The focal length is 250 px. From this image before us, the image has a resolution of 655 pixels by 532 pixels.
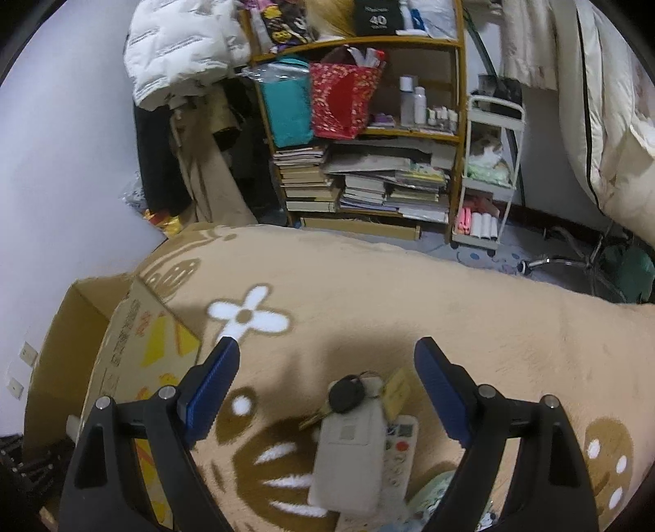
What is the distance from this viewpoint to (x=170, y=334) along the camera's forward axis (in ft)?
0.622

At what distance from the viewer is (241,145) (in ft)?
2.943

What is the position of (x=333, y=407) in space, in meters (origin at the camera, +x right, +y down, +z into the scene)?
(0.004, 0.100, 0.166)

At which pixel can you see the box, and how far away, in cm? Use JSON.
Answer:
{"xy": [123, 348], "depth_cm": 12.9}

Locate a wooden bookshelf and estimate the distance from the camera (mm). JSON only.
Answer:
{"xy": [369, 164], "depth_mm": 828}

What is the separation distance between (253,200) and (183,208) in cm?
31.0

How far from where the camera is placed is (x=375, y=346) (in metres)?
0.220

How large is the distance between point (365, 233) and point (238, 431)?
2.945 ft

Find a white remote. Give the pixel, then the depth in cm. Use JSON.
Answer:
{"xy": [399, 450], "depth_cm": 13.9}

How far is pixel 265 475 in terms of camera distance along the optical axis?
0.477 feet

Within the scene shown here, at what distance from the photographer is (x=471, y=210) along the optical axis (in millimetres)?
836

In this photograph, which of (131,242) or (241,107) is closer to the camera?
(241,107)

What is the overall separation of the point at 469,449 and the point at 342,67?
77.3 cm

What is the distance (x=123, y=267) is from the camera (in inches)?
34.58

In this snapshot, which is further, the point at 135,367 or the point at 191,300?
the point at 191,300

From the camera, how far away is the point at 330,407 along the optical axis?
0.170 metres

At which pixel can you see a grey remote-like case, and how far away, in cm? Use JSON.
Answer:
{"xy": [348, 454], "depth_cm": 13.7}

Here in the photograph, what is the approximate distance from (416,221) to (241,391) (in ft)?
2.932

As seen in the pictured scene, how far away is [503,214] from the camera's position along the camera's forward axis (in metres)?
0.845

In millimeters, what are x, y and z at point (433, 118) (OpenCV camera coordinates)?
(361, -520, 687)

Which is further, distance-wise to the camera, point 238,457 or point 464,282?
point 464,282

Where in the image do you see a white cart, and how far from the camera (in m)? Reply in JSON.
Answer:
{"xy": [487, 184], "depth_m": 0.651}
